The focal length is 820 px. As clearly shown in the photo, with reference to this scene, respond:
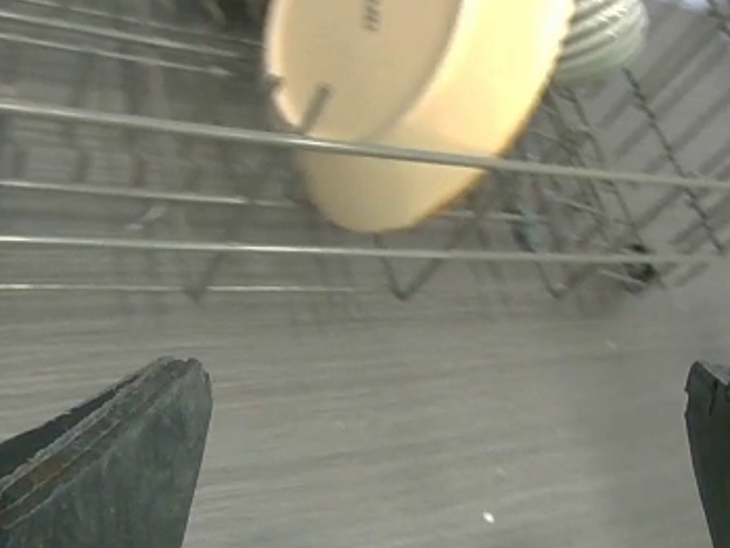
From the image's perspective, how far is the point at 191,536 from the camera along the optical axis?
36.4 centimetres

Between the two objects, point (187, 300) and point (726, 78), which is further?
point (726, 78)

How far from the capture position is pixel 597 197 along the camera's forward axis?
2.013ft

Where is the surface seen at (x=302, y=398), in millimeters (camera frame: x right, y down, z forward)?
(-31, 63, 424)

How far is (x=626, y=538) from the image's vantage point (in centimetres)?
46.3

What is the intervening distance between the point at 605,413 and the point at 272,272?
228mm

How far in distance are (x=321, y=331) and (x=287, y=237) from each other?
0.196ft

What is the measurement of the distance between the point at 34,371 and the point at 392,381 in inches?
6.96

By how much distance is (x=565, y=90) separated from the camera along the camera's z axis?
0.678 metres

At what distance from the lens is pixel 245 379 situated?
416mm

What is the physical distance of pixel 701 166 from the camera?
2.369ft

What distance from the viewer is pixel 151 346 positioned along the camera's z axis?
405 mm

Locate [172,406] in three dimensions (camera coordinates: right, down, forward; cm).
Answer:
(-3.0, 2.1, 13.6)

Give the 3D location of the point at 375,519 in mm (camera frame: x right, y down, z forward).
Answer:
(6, 121, 404)

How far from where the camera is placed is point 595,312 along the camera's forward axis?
1.819 ft

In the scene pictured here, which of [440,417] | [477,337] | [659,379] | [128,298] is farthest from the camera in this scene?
[659,379]

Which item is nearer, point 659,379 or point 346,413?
point 346,413

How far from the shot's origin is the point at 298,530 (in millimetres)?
386

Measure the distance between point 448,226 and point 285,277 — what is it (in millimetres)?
127

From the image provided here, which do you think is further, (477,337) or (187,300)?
(477,337)

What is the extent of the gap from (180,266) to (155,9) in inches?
6.72

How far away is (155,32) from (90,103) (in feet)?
0.227

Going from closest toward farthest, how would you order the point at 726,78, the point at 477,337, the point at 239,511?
the point at 239,511 < the point at 477,337 < the point at 726,78
